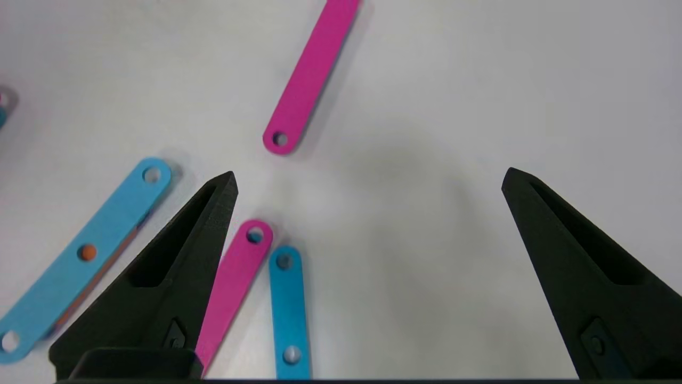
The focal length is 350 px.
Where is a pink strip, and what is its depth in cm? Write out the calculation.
Position in the image: (294, 108)
Opposite edges: (295, 67), (325, 81)
Apparent size = sqrt((325 - 295)^2 + (81 - 67)^2) = 33 px
Real size ≈ 2.0 cm
Depth = focal length * real size / apparent size = 350 * 2.0 / 33 = 21.2 cm
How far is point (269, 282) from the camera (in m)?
0.199
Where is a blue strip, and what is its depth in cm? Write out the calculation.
Position in the image: (32, 318)
Opposite edges: (65, 248), (95, 274)
Apparent size = sqrt((95 - 65)^2 + (274 - 248)^2) = 40 px
Real size ≈ 2.1 cm
Depth = focal length * real size / apparent size = 350 * 2.1 / 40 = 18.4 cm
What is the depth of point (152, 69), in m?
0.212
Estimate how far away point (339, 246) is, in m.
0.209
